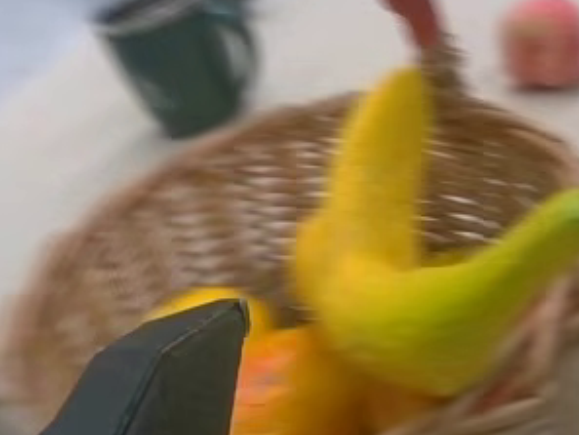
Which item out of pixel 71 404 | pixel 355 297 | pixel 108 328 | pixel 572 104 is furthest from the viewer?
pixel 572 104

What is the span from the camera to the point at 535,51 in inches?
18.79

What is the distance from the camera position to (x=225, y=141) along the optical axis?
314 mm

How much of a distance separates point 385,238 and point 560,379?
0.068 meters

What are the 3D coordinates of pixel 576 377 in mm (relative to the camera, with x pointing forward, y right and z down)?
(168, 65, 37)

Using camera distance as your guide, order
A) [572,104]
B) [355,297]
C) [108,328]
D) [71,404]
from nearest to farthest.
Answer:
[71,404]
[355,297]
[108,328]
[572,104]

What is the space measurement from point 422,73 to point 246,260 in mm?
109

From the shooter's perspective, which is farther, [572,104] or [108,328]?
[572,104]

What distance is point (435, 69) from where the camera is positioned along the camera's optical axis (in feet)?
0.880

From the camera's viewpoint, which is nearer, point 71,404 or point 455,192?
point 71,404

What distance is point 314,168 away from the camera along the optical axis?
0.322 meters

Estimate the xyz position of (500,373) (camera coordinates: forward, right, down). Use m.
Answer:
(0.163, 0.046, 0.034)

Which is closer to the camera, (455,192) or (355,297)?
(355,297)

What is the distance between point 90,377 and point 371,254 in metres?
0.135

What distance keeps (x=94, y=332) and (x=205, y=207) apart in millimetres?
68

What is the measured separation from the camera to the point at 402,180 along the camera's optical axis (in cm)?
23.8

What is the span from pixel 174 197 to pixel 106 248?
3.3cm

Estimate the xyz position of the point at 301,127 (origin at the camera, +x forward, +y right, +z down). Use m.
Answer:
(0.314, 0.005, -0.035)

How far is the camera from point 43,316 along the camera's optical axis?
0.846 ft

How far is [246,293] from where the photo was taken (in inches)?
12.75

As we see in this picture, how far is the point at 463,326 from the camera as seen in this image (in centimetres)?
15.4

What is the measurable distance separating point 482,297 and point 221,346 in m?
0.075

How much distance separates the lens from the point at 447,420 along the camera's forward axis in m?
0.155
